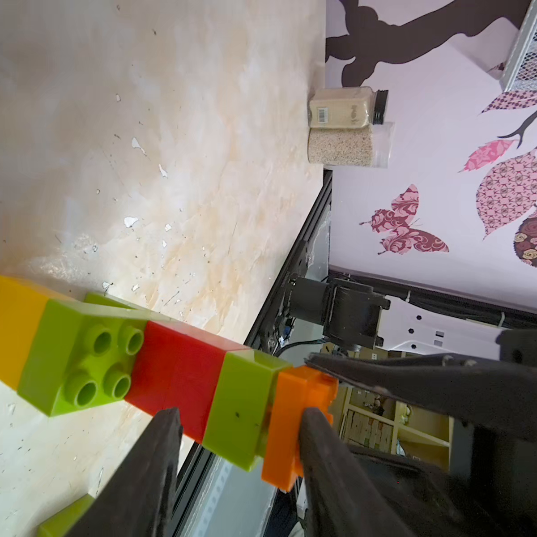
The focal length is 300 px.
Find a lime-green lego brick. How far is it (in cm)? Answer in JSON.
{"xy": [236, 429], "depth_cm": 10.3}
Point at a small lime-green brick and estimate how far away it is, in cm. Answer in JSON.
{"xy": [57, 521], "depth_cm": 16.7}
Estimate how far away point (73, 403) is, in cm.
10.0
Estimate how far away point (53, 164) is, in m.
0.138
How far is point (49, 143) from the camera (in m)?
0.134
